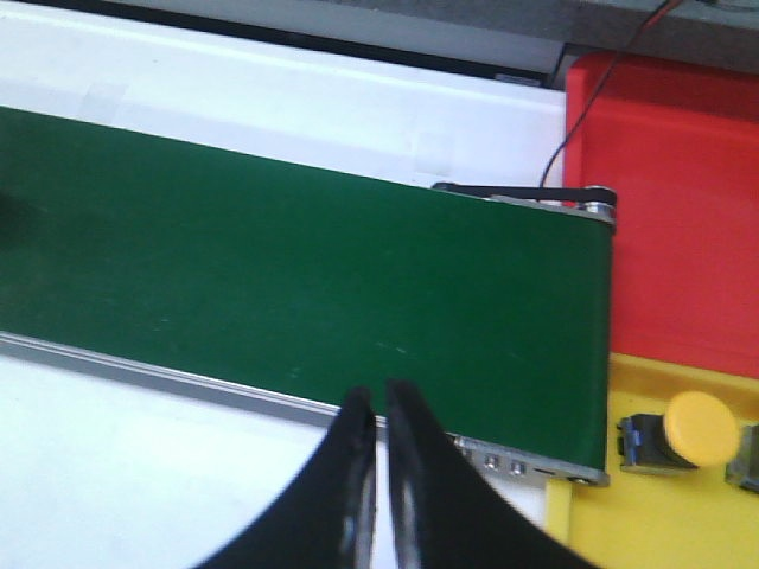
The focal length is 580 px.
Query: Is the yellow button still farther away than 30 cm along the line the tool tip is pointing? Yes or no?
Result: No.
Query: Move the jaws to point at the yellow tray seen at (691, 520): how far each way, in cm? Roughly is fine.
Result: Right 18 cm, down 19 cm.
Query: how far is the yellow tray in front of gripper along the direction its pointing
Report lengths in cm. Roughly is fine.
Result: ~18 cm.
Query: The yellow button, left or right of the fingertips, and how much, in cm? Roughly is fine.
Result: Right 16 cm.
